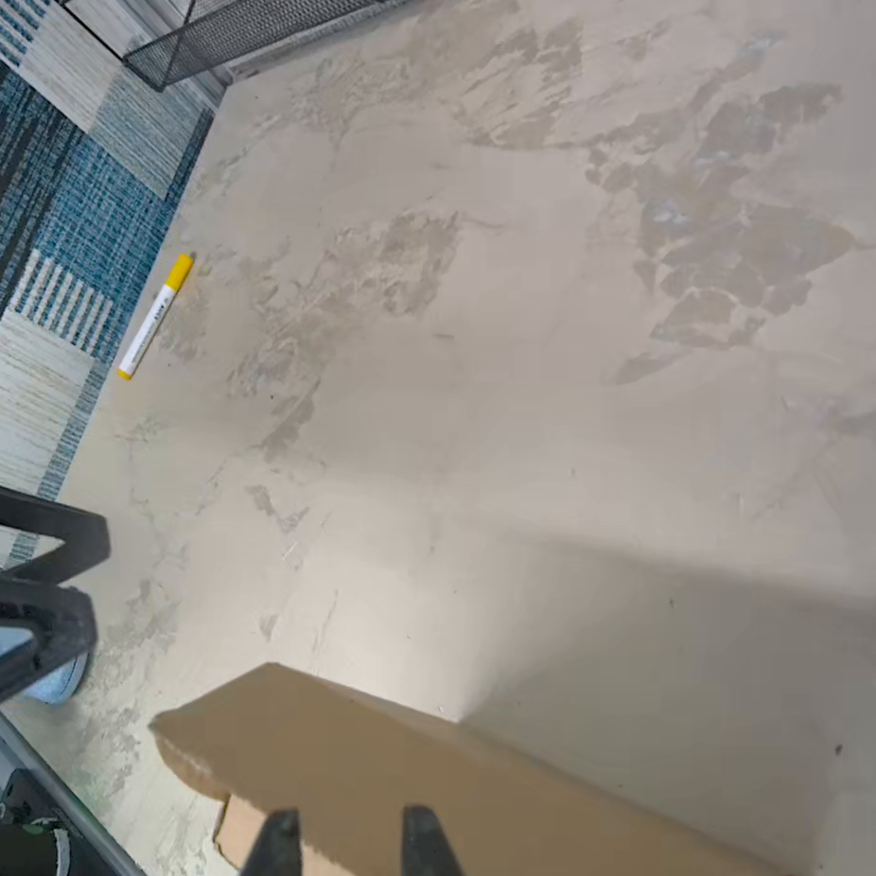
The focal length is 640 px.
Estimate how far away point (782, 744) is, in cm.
25.7
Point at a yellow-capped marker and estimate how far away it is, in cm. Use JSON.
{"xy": [183, 264], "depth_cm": 68.1}
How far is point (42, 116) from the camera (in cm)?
70.2
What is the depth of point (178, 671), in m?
0.489
